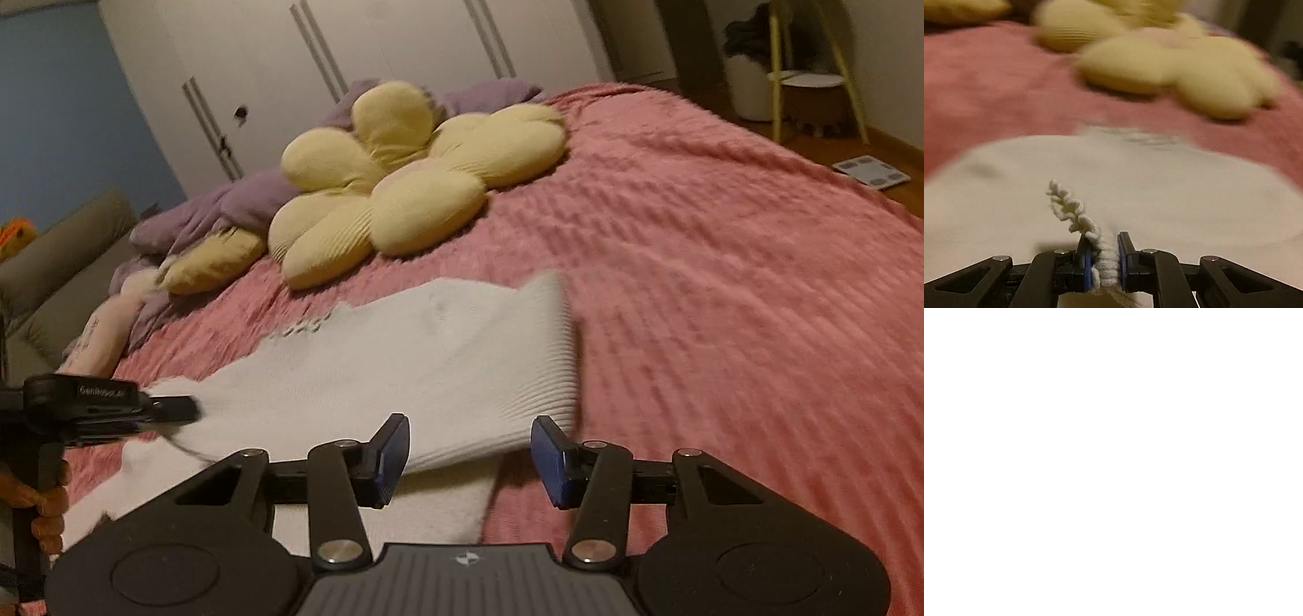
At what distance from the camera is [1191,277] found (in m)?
0.090

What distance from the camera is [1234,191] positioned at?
11.60 inches

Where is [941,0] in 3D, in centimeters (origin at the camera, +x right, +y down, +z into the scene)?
(-37.5, -34.9, 46.6)

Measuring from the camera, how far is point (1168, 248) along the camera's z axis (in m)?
0.222

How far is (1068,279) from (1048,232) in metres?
0.123

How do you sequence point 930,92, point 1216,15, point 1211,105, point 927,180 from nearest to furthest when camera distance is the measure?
point 927,180, point 930,92, point 1211,105, point 1216,15

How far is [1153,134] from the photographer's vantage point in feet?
1.121

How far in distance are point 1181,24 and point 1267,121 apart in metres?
0.354

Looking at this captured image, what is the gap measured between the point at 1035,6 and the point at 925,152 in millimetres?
462

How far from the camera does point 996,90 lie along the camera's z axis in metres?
0.361

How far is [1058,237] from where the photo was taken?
208mm

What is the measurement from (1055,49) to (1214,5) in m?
1.862

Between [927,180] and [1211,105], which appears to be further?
[1211,105]

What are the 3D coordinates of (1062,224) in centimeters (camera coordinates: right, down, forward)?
(-4.1, 5.7, 21.7)

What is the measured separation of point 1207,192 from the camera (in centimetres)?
28.4

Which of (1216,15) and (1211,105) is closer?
(1211,105)

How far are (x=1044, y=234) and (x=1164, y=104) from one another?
28.0cm

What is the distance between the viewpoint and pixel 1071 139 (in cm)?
29.6

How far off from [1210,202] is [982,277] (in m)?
0.242

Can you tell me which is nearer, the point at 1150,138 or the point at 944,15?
the point at 1150,138

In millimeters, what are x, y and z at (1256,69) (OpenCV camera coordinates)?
(291, -175, 500)

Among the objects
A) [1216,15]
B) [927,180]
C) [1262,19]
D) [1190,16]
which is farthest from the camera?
[1262,19]

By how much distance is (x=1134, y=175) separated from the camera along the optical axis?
277mm
